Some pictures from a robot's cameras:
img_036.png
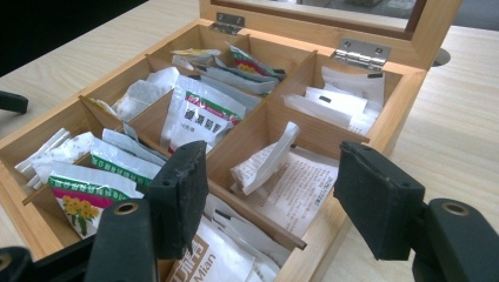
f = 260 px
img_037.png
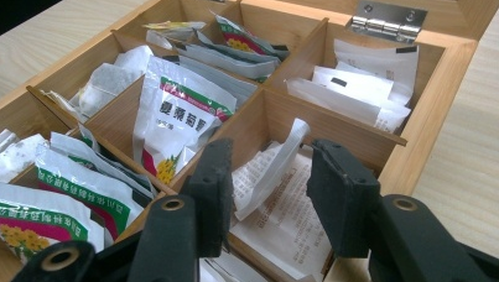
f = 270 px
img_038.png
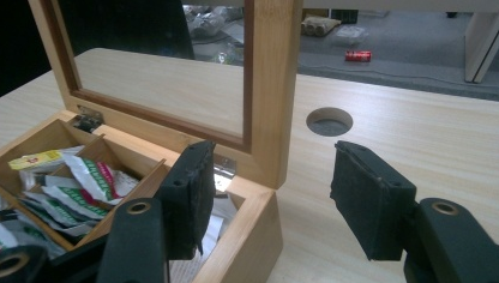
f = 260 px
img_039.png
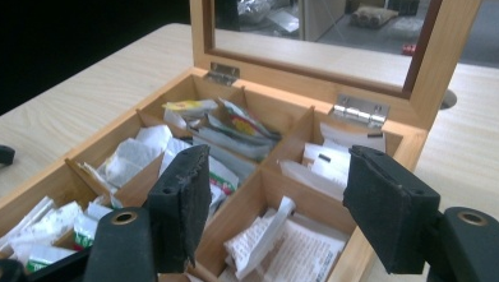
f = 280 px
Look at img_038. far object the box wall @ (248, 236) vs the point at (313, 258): the point at (313, 258)
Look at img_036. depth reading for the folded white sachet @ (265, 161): 142 millimeters
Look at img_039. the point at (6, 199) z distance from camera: 197 millimeters
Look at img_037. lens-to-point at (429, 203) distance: 166 millimeters
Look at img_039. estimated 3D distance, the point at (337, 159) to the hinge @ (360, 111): 38 millimeters
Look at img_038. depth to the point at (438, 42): 1544 millimeters
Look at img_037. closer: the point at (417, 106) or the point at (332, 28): the point at (417, 106)
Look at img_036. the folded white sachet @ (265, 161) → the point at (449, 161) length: 169 millimeters
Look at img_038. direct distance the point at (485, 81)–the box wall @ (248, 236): 1616 millimeters
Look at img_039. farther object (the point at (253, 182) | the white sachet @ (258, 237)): the point at (253, 182)
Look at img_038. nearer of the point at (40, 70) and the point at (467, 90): the point at (40, 70)
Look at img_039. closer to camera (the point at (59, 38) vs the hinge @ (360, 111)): the hinge @ (360, 111)
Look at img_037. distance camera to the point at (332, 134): 132 millimeters
